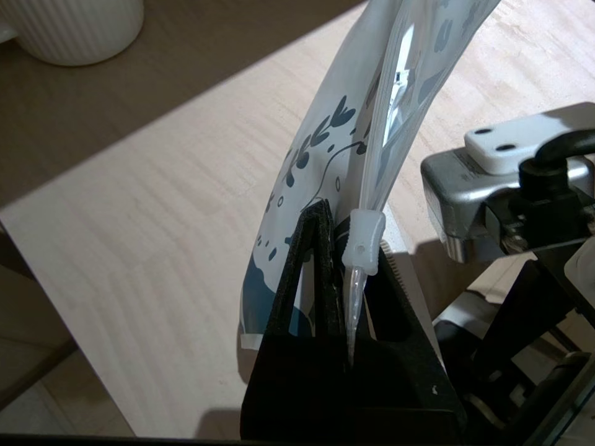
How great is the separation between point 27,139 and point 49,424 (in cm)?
86.8

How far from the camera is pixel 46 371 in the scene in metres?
0.874

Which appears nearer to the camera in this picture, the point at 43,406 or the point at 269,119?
the point at 269,119

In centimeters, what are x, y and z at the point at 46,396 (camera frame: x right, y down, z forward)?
(-55.7, 38.5, 87.8)

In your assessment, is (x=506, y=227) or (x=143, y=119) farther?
(x=143, y=119)

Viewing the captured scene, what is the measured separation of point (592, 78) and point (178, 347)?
0.353 m

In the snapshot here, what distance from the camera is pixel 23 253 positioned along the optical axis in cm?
22.2

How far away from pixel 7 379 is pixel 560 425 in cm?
91.6

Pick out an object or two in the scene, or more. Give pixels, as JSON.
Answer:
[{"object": "white comb", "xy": [408, 276]}, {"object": "printed bag", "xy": [333, 130]}]

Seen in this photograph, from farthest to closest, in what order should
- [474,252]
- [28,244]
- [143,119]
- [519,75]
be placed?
[519,75] → [143,119] → [28,244] → [474,252]

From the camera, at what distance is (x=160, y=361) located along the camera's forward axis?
20.6 centimetres

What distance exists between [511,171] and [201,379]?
17.0cm

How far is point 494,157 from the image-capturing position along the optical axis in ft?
0.401

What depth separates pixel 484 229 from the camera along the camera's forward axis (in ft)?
0.417

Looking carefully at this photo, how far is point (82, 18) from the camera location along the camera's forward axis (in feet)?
0.796

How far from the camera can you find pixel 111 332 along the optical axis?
0.209m

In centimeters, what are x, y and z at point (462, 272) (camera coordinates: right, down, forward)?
(9.8, 2.9, 24.0)

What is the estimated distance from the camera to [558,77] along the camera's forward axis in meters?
0.306
